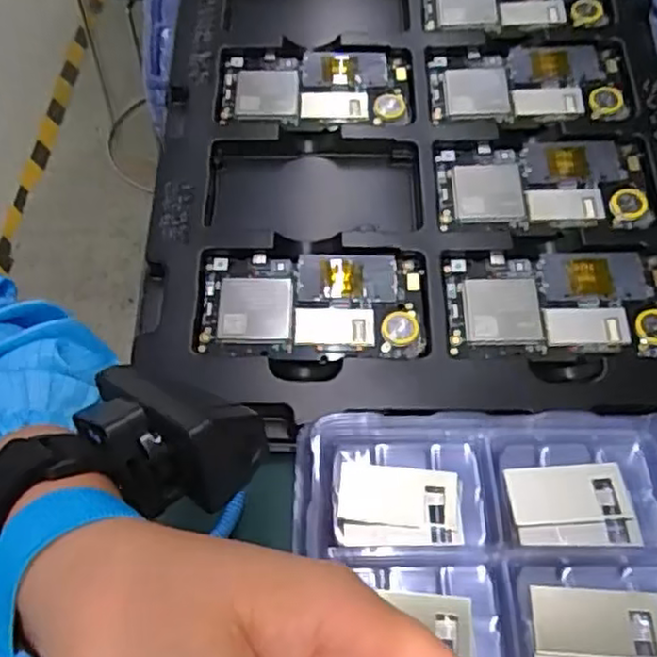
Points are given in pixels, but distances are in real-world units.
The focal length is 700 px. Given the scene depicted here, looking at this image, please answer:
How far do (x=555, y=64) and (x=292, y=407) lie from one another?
302 millimetres

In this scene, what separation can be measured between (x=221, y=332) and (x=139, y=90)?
51.73 inches

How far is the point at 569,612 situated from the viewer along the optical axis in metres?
0.237

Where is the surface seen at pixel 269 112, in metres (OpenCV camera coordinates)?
(-0.039, -0.142, 0.464)

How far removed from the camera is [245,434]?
23.1cm

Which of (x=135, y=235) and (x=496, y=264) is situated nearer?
(x=496, y=264)

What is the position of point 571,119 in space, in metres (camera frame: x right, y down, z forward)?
(0.158, -0.136, 0.462)

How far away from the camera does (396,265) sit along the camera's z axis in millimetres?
414

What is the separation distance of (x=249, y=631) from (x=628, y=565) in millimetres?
151

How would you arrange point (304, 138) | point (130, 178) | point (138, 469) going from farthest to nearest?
point (130, 178), point (304, 138), point (138, 469)

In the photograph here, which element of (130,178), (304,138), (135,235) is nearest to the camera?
(304,138)

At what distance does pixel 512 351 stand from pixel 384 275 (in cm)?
8.4

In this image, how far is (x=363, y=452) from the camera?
271mm

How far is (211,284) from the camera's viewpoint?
0.406 m

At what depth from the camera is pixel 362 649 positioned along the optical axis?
6.29 inches

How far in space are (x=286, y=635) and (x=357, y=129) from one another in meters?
0.360

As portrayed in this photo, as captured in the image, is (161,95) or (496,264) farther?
(161,95)

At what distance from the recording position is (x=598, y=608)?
9.37 inches

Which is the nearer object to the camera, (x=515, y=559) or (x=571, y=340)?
(x=515, y=559)

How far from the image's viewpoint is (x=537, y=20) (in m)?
0.503

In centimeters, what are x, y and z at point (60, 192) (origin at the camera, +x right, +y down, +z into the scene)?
(-58.5, -29.6, 151.9)

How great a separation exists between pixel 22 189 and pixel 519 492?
1510 millimetres

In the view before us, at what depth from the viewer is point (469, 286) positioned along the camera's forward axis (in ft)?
1.347
